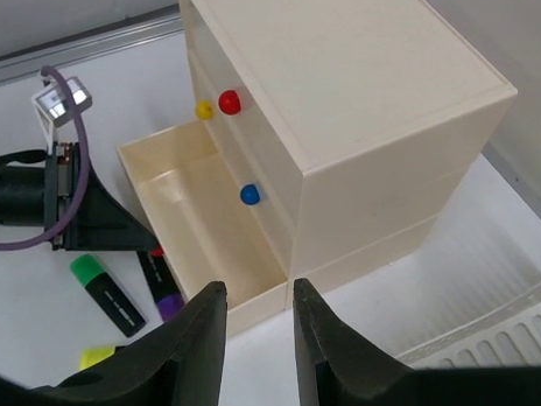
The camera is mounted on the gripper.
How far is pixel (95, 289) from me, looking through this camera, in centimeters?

46.9 centimeters

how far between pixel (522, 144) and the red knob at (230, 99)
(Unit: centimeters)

40.7 centimeters

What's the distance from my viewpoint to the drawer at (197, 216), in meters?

0.538 meters

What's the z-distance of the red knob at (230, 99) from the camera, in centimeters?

35.6 centimeters

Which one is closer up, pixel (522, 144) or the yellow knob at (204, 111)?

the yellow knob at (204, 111)

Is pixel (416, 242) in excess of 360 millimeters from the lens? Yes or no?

yes

